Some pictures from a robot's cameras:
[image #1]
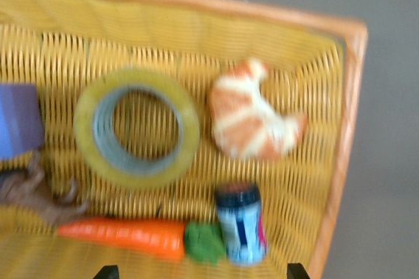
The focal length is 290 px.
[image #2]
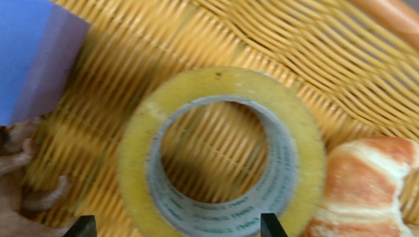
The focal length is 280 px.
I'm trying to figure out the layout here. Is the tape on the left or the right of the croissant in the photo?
Left.
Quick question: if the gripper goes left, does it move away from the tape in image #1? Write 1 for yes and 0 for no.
0
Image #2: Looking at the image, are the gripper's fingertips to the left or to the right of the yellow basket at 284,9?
Left.
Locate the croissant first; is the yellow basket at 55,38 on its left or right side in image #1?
Left.
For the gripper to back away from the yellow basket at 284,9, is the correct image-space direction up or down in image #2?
Down.
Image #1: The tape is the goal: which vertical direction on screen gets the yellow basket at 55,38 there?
Down.
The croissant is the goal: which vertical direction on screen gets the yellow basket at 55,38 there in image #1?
Down.
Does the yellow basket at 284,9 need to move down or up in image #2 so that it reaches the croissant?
Down.
